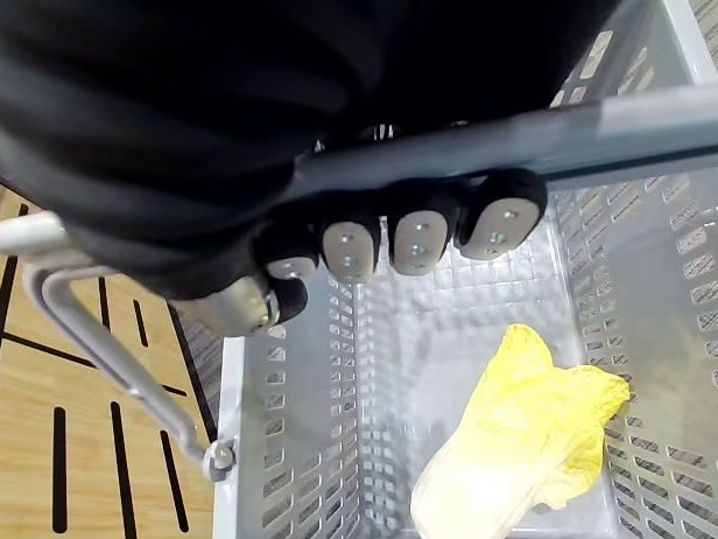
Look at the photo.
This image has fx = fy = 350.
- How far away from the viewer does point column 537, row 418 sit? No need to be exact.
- 27 cm
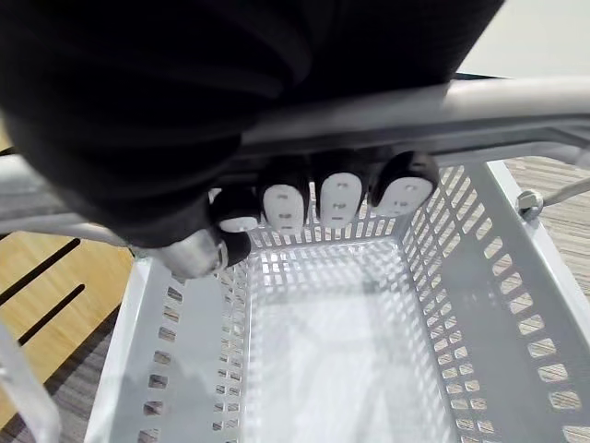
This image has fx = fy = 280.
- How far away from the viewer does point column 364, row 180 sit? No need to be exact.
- 8 cm
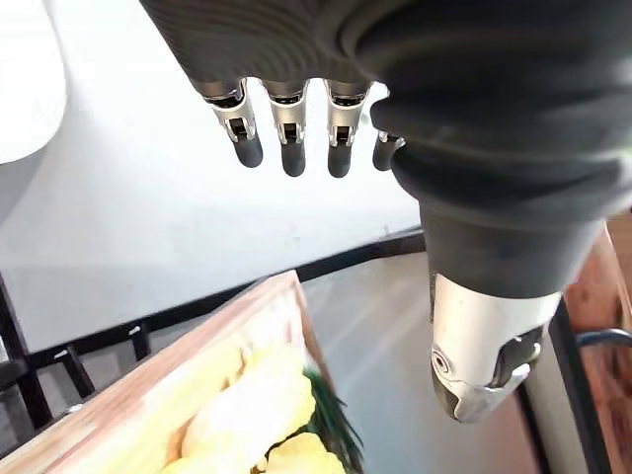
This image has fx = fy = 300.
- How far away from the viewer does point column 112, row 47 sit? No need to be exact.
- 62 cm
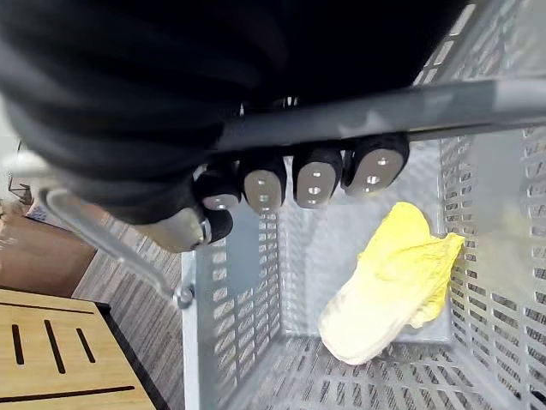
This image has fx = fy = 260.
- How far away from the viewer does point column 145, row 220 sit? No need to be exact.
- 7 cm
